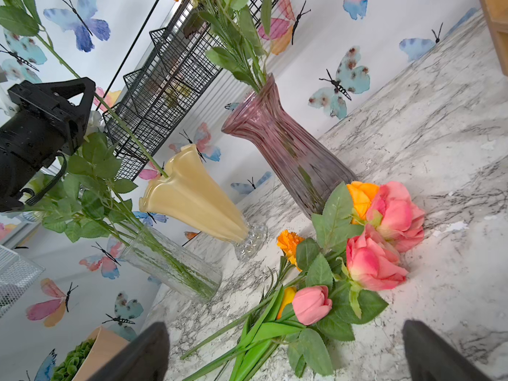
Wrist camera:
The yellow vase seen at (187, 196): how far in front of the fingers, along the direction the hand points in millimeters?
Approximately 308 mm.
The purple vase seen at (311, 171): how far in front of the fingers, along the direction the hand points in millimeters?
Approximately 273 mm.
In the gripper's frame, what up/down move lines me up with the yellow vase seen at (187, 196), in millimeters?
Down: 94 mm.
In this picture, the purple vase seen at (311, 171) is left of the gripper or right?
Right.
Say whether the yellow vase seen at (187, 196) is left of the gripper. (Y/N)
Y.
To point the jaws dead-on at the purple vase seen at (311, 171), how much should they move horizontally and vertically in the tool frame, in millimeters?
Right: 42 mm, then down: 39 mm.
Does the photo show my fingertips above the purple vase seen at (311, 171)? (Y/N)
N.
